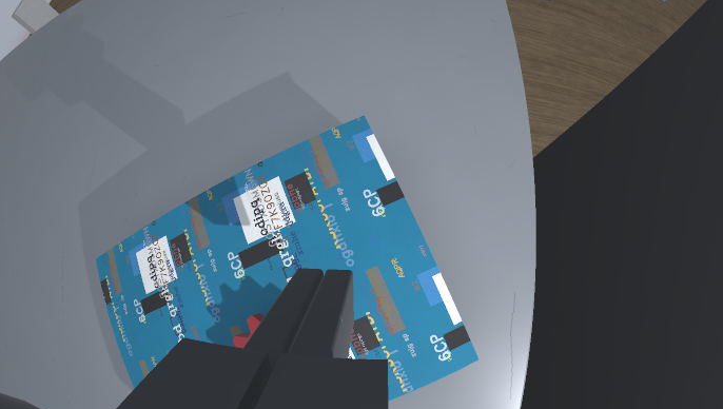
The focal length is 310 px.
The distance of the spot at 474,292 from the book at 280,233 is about 107 mm.
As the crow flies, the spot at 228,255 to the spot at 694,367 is 551 mm.
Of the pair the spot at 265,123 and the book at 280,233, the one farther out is the spot at 265,123.
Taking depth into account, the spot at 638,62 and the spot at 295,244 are 2048 mm apart.
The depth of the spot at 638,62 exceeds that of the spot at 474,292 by 967 mm.
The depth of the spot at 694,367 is 196 mm.
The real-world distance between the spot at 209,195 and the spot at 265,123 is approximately 64 mm.
